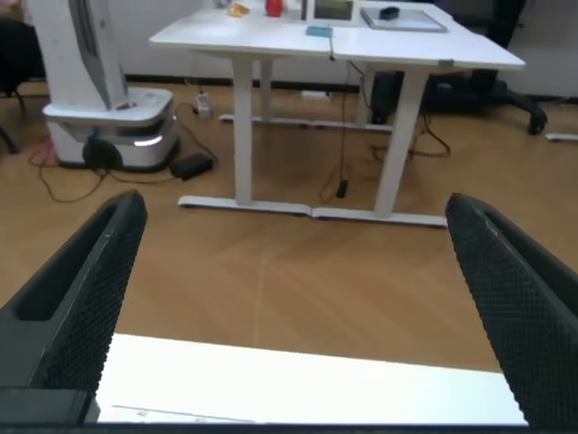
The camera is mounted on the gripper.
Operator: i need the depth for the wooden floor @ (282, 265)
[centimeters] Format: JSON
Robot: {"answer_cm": 149.6}
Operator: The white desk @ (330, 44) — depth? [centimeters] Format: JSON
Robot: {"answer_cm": 134.6}
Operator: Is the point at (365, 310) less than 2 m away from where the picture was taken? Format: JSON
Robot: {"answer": true}
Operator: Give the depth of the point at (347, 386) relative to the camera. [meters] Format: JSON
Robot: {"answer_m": 0.344}
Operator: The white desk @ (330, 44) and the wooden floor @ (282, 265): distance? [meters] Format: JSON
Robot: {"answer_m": 0.807}
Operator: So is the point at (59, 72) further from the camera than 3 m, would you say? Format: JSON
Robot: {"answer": false}
